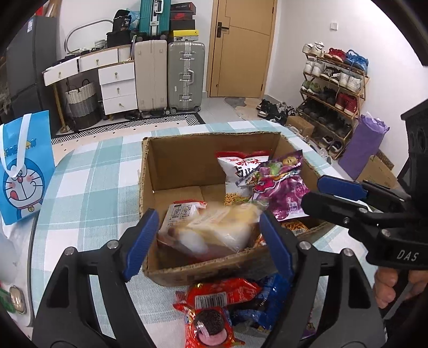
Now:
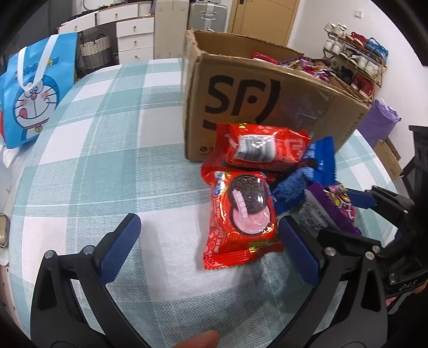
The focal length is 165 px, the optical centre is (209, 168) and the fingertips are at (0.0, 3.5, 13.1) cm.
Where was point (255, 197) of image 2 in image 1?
[215, 325]
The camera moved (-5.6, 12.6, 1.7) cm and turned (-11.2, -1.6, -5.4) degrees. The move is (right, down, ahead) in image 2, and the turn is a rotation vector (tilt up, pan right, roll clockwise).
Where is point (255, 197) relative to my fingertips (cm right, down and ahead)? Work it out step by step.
In image 1: (215, 325)
Lens distortion: too large to triangulate
Estimated depth ≈ 11.4 cm
Right of the camera ≈ 3.3 cm
Down from the camera ≈ 2.1 cm
From the fingertips = (right, down, depth) − fingertips = (3.3, 2.1, 11.4) − (0.0, 3.5, 13.1) = (3.3, -1.4, -1.7) cm
Would closing now pinch that exact spot? maybe
